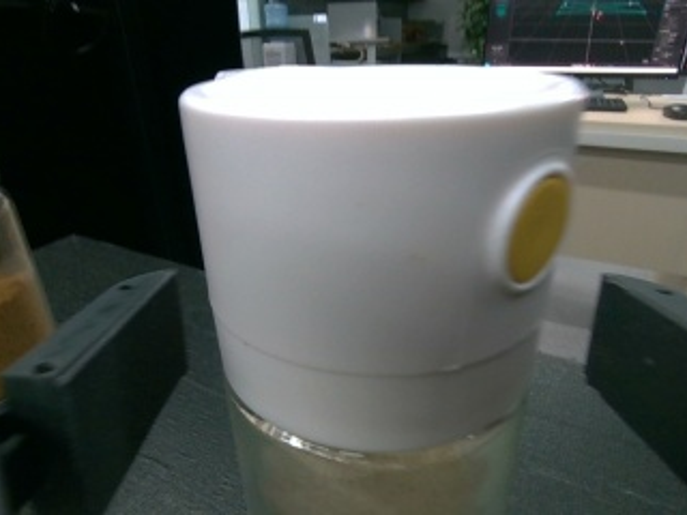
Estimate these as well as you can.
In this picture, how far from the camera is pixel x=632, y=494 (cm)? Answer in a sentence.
The distance between the lens and pixel x=632, y=494 is 38 cm.
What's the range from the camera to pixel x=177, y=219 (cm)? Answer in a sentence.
Pixel x=177, y=219 appears at a camera distance of 121 cm.
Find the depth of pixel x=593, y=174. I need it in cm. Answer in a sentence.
Pixel x=593, y=174 lies at roughly 128 cm from the camera.
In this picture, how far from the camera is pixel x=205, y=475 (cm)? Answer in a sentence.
Pixel x=205, y=475 is at a depth of 40 cm.
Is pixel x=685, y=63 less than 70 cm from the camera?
No
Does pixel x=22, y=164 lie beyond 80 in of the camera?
No
